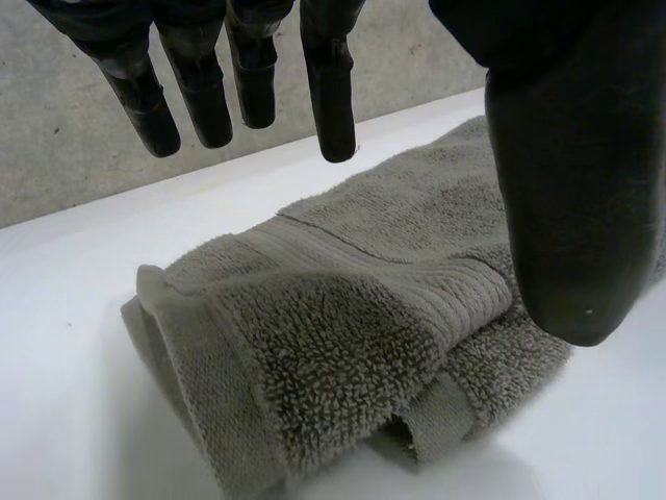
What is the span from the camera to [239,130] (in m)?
0.642

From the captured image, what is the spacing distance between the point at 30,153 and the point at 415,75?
64.9cm

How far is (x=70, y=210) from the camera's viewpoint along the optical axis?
54.0 cm

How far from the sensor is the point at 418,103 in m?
0.816

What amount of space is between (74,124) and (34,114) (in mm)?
42

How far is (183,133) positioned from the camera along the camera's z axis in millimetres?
599

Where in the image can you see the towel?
[342,311]

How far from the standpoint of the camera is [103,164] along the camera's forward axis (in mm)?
559

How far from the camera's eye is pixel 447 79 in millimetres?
836

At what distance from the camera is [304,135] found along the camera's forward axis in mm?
705

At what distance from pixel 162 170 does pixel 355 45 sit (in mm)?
388

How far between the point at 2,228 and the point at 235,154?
1.059ft

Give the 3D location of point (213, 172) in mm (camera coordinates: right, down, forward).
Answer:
(-181, -122, 616)

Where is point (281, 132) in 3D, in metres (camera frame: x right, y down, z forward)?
(-0.088, -0.202, 0.682)

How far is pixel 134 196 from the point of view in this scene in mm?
558
